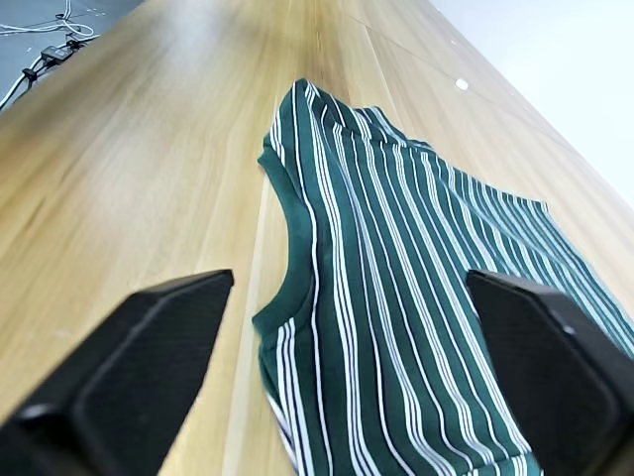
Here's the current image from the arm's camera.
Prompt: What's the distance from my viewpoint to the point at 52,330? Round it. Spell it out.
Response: twelve centimetres

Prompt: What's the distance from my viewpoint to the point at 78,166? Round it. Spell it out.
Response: seventeen centimetres

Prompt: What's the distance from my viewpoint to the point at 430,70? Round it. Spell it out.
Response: sixty centimetres

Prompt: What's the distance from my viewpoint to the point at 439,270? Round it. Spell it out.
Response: twenty-five centimetres

